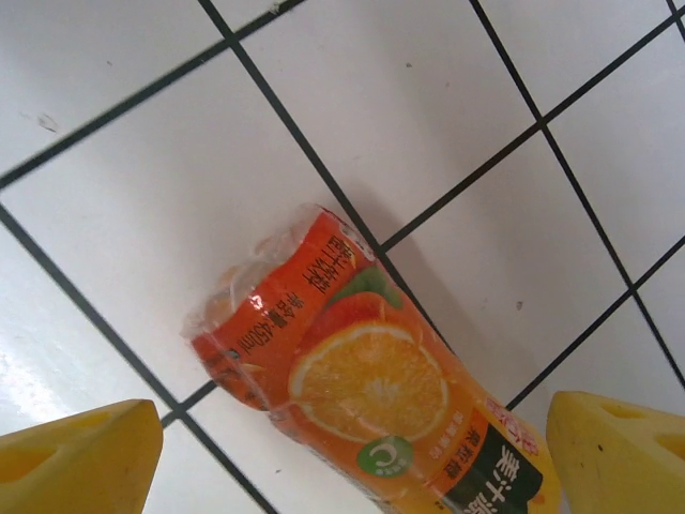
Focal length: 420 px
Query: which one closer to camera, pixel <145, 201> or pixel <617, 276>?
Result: Pretty sure it's pixel <145, 201>.
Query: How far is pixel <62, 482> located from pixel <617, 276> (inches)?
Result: Just about 9.4 inches.
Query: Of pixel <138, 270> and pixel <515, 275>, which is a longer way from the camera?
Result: Pixel <515, 275> sits farther back.
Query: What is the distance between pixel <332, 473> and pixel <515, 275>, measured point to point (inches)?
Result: Around 4.7 inches, point to point.
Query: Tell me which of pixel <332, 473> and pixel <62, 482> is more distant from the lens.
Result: Pixel <332, 473> is more distant.
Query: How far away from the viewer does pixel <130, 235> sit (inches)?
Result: 6.0 inches or so.
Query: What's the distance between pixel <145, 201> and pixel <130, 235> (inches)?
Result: approx 0.5 inches
